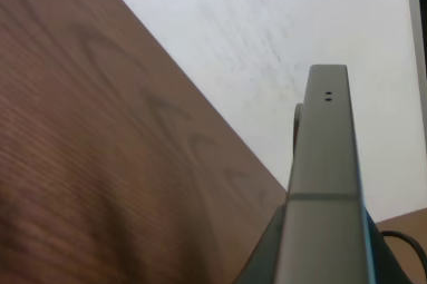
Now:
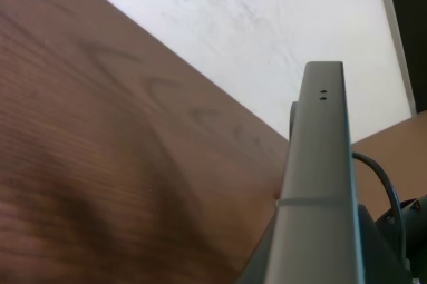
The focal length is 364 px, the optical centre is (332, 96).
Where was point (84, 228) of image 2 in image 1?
[119, 276]
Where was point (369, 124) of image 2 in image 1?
[388, 207]
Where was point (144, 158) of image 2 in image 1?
[179, 212]
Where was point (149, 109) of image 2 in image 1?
[191, 165]
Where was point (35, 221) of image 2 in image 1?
[82, 260]
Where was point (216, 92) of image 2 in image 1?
[248, 155]
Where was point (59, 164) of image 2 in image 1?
[111, 207]
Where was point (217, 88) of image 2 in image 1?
[250, 151]
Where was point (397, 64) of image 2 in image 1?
[424, 150]
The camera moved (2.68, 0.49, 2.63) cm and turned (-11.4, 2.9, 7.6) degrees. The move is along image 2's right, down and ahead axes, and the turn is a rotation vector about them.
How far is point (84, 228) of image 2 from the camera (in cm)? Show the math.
Same point in image 1: (119, 276)
Lens distortion: small
With the camera's turn undone = (119, 276) rotated by (11.4, -2.9, -7.6) degrees = (132, 222)
Parallax in x = 132 - 84 = 48 px
Pixels from centre = 132 - 332 = -200 px
Depth = (focal length · move right - pixels from centre · move ahead) / parallax = (364 · 2.68 - (-200) · 2.63) / 48 = (975.52 - (-526)) / 48 = 1501.52 / 48 = 31.3 cm
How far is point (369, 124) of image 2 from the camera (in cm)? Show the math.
Same point in image 1: (388, 207)
Lens distortion: small
With the camera's turn undone = (388, 207) rotated by (11.4, -2.9, -7.6) degrees = (376, 124)
Parallax in x = 376 - 369 = 7 px, too small to triangulate
Estimated depth ≈ 111.5 cm
